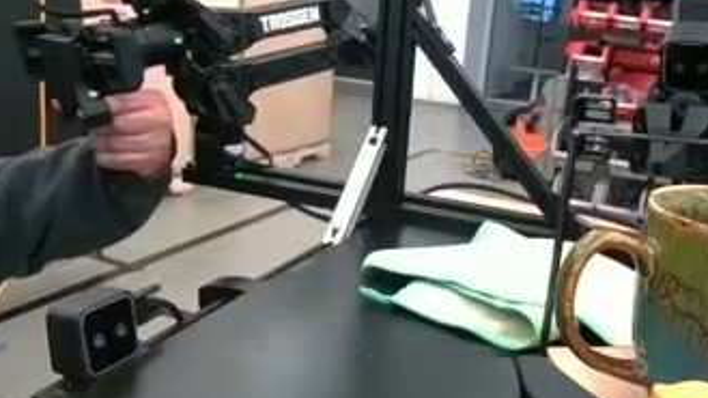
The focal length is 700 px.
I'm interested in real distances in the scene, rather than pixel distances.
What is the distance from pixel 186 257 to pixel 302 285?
295.5cm

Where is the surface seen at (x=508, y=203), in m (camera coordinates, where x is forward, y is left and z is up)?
(0.886, -0.200, -0.006)

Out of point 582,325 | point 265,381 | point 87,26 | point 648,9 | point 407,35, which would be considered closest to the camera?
point 265,381

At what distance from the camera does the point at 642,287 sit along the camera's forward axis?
12.72 inches

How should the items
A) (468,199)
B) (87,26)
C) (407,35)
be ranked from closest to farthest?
(87,26) → (407,35) → (468,199)

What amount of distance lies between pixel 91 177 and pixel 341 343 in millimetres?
378

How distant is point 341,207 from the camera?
0.78 m

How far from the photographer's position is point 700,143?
0.50m

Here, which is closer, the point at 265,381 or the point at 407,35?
the point at 265,381

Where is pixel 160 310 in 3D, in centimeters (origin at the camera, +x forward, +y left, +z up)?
(52.0, 13.9, -8.2)

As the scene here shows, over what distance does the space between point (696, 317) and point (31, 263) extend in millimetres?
719

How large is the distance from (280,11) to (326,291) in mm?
426

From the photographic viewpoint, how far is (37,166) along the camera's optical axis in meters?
0.79

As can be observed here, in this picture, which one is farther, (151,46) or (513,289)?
(151,46)

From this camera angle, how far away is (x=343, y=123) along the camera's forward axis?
5051mm

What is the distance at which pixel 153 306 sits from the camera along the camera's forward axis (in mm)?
507

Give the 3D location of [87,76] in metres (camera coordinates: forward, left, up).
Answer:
(0.677, 0.238, 0.108)

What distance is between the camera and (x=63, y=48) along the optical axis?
66.5 centimetres

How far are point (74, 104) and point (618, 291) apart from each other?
1.700ft

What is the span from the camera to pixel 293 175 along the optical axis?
94.9 centimetres

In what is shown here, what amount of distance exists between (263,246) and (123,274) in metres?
0.71

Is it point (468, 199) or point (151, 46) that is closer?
point (151, 46)

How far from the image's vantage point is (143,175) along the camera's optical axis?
0.75 m
